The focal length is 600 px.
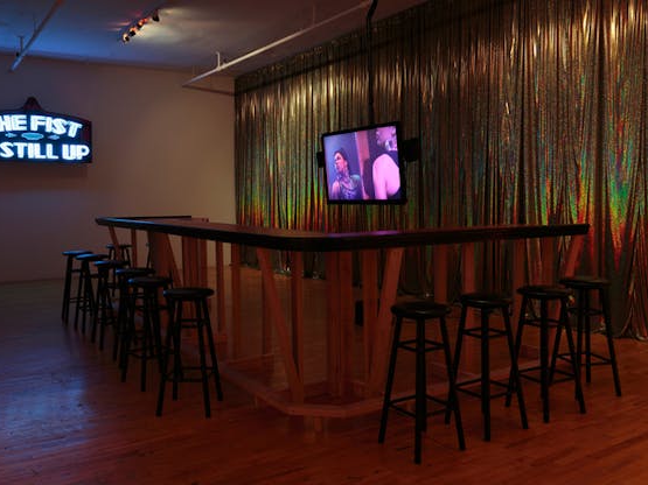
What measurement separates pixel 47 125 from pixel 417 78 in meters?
5.28

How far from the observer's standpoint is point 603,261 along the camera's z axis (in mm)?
4969

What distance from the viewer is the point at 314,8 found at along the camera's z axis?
6.39 meters

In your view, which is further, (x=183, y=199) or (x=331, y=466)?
(x=183, y=199)

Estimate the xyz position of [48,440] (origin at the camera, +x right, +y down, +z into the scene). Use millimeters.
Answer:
(-1346, 967, 2905)

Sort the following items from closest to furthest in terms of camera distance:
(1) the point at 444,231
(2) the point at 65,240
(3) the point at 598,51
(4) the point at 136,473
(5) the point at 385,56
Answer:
(4) the point at 136,473 < (1) the point at 444,231 < (3) the point at 598,51 < (5) the point at 385,56 < (2) the point at 65,240

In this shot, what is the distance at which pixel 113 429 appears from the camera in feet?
9.98

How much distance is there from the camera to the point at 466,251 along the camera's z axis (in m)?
3.67

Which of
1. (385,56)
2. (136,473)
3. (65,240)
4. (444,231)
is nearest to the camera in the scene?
(136,473)

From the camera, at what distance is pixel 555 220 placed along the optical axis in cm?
527

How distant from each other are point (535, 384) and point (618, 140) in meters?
2.23

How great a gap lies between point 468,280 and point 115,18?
5184mm

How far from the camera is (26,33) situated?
7.22 meters

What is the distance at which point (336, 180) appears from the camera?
249 inches

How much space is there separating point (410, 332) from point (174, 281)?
6.85 feet

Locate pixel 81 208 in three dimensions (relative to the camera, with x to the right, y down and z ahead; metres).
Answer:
(-3.68, -0.52, 9.01)

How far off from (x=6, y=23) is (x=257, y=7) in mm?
2936

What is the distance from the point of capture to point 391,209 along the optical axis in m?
6.94

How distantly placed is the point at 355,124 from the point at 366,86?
485 mm

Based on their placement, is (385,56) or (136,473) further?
(385,56)

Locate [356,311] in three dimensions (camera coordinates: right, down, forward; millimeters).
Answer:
(304, 646, 5585)

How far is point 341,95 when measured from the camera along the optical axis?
784 cm

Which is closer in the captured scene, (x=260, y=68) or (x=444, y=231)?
(x=444, y=231)
